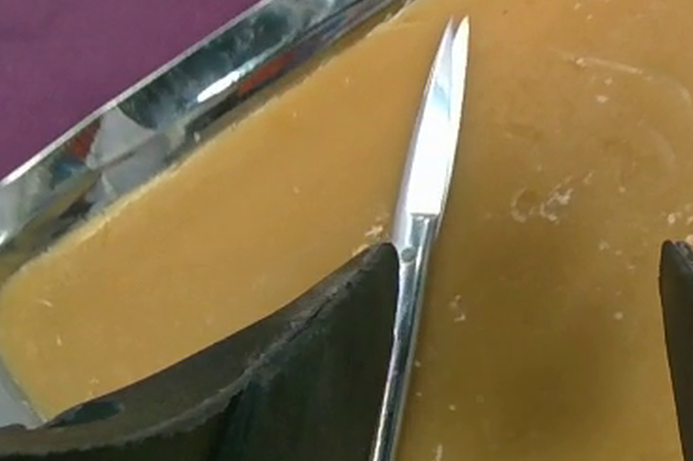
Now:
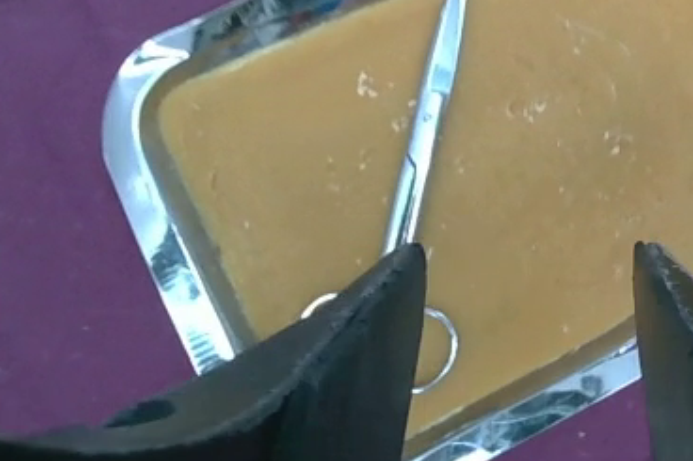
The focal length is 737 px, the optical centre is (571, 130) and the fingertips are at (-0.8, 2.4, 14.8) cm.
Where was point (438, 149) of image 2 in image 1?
[428, 294]
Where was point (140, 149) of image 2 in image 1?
out of view
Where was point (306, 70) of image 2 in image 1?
[200, 212]
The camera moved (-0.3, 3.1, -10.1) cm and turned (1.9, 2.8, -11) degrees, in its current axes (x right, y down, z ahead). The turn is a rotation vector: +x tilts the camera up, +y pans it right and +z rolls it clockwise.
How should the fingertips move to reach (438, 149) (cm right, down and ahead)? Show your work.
Same point in image 1: (428, 294)
Lens distortion: small
Without the rotation = (428, 294) rotated by (-1.9, -2.8, 11) degrees = (358, 287)
Parallax in y = 287 - 149 = 138 px
Pixels from centre = 287 - 130 = 157 px
Depth = (focal length · move down - pixels from centre · move ahead) / parallax = (737 · 3.1 - 157 · (-10.1)) / 138 = (2284.7 - (-1585.7)) / 138 = 3870.4 / 138 = 28.0 cm
Right of the camera = (x - centre x) · depth / focal length = (438 - 571) · 28.0 / 737 = -5.1 cm
Down from the camera = (y - centre y) · depth / focal length = (149 - 130) · 28.0 / 737 = 0.7 cm
From the fingertips = (right, down, depth) - fingertips = (-5.1, 0.7, 28.0) - (-0.8, 2.4, 14.8) = (-4.3, -1.7, 13.2) cm
Between the fingers? no
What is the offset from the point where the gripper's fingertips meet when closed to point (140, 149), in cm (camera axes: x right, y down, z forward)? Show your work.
Same point in image 1: out of view, so can't triangulate
Estimated depth ≈ 25.5 cm
Right of the camera ≈ -15.1 cm
Down from the camera ≈ 0.7 cm
From the fingertips = (right, down, depth) - fingertips = (-15.1, 0.7, 25.5) - (-0.8, 2.4, 14.8) = (-14.3, -1.7, 10.7) cm
Between the fingers? no
